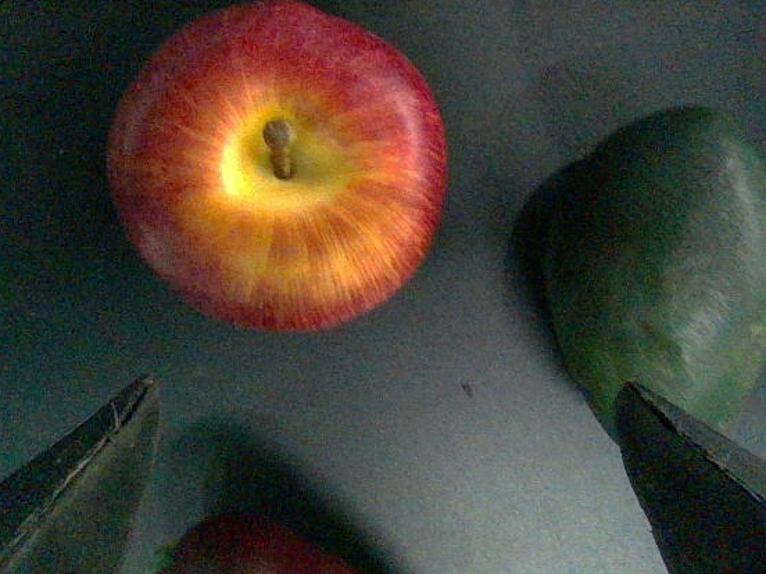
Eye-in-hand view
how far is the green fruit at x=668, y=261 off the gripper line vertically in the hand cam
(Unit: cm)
up by 0.7
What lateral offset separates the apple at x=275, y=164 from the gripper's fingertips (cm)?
left by 2.3
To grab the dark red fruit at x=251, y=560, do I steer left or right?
left
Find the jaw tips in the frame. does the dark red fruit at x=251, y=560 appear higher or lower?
lower
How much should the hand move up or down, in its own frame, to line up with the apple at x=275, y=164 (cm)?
up by 2.9
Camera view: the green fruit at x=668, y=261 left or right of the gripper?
right
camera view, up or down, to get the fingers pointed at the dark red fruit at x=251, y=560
down
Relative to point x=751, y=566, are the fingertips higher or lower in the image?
higher
